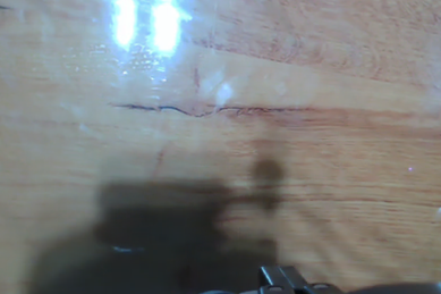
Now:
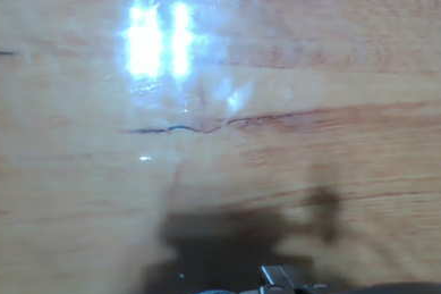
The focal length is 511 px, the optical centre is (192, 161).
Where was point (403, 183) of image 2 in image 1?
[379, 190]
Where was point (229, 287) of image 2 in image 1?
[198, 273]
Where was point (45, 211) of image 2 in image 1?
[20, 176]
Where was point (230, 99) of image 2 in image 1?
[224, 85]
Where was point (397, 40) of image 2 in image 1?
[393, 49]
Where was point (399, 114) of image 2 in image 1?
[385, 122]
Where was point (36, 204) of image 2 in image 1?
[12, 168]
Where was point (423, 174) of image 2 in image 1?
[399, 183]
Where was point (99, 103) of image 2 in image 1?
[89, 72]
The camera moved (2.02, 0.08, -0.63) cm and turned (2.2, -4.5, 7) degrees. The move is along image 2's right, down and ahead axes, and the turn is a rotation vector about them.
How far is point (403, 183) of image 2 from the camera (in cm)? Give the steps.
In image 1: (379, 190)
Lens distortion: small
Corrected for the turn = (379, 190) rotated by (-2.2, 4.5, -7) degrees = (430, 185)
Parallax in x = 430 − 403 = 27 px
Pixels from centre = 430 − 192 = 238 px
Depth = (focal length × move right − pixels from centre × move ahead) ÷ parallax = (511 × 2.02 − 238 × (-0.63)) ÷ 27 = (1032.22 − (-149.94)) ÷ 27 = 1182.16 ÷ 27 = 43.8 cm
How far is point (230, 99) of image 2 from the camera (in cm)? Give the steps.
In image 1: (224, 85)
Lens distortion: small
Corrected for the turn = (224, 85) rotated by (-2.2, 4.5, -7) degrees = (256, 99)
Parallax in x = 256 − 230 = 26 px
Pixels from centre = 256 − 192 = 64 px
Depth = (focal length × move right − pixels from centre × move ahead) ÷ parallax = (511 × 2.02 − 64 × (-0.63)) ÷ 26 = (1032.22 − (-40.32)) ÷ 26 = 1072.54 ÷ 26 = 41.3 cm
